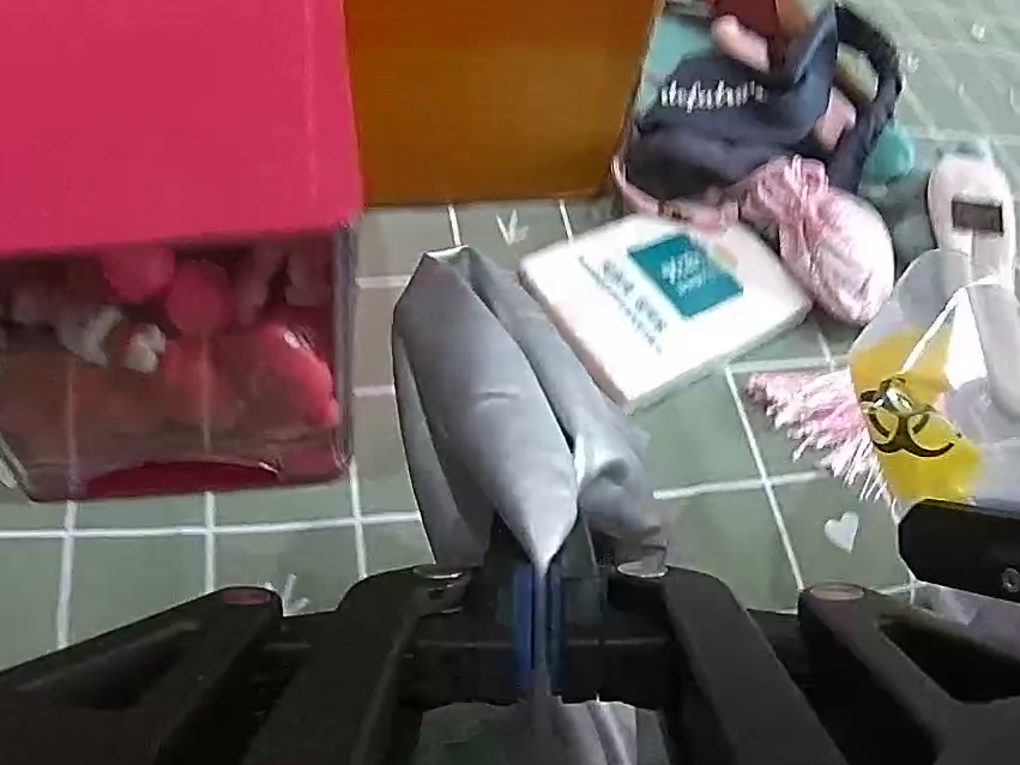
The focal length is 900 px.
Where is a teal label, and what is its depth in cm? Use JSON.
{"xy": [676, 261], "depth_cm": 34.7}
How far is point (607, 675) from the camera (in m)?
0.10
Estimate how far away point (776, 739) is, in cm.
6.6
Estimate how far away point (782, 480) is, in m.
0.31
